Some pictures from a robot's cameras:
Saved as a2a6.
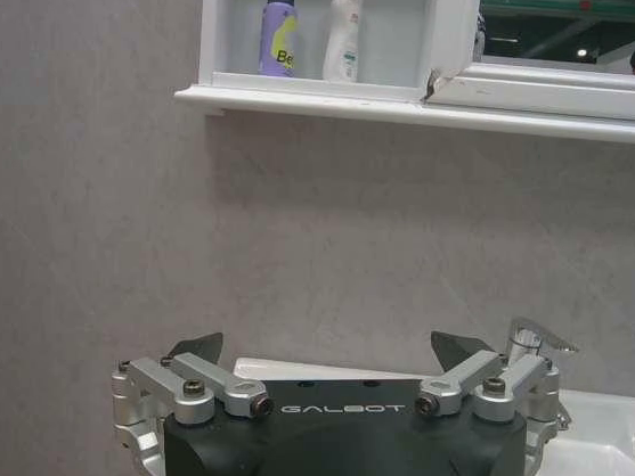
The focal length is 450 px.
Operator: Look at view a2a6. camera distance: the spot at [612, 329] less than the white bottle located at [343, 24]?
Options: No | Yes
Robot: No
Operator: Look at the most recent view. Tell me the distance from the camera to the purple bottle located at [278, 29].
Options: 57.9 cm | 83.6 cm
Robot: 57.9 cm
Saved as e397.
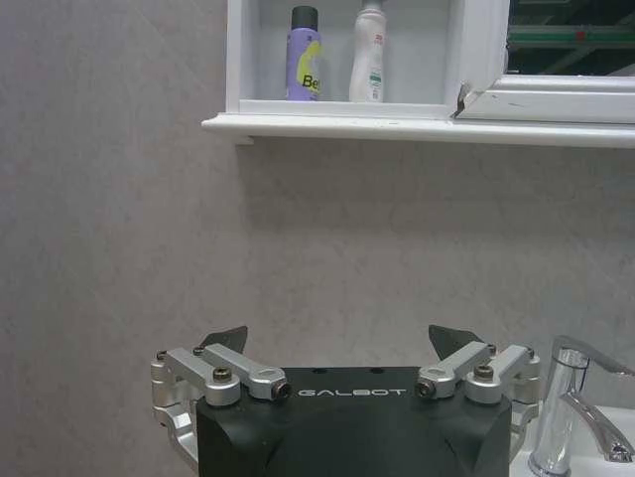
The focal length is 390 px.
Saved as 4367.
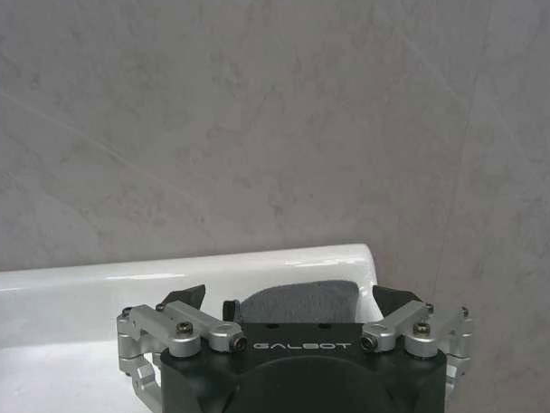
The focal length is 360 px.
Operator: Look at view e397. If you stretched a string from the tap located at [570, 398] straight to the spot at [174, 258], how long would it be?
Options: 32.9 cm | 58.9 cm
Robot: 58.9 cm
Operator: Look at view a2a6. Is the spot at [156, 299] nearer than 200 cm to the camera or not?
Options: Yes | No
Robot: Yes
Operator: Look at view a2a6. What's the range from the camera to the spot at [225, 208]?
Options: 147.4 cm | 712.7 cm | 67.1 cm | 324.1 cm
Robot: 67.1 cm
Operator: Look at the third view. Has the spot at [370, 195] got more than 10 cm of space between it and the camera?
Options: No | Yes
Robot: Yes
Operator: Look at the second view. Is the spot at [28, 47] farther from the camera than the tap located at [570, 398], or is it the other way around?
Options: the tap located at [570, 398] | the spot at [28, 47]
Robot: the spot at [28, 47]
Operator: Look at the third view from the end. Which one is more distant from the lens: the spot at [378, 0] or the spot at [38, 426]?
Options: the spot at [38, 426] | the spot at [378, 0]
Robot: the spot at [38, 426]
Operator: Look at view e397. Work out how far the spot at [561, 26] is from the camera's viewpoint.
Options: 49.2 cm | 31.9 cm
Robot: 49.2 cm
